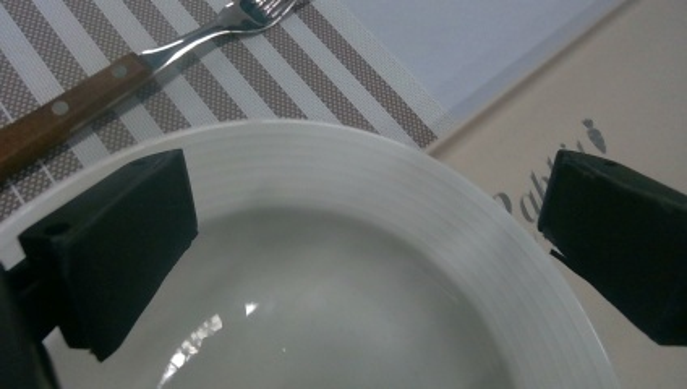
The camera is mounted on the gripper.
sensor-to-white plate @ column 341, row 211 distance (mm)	128
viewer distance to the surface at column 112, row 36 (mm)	166
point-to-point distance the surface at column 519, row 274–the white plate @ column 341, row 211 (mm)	67
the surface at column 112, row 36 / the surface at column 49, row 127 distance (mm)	56
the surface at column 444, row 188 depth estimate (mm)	129
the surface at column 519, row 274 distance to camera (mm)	123
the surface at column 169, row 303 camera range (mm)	123
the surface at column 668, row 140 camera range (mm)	190
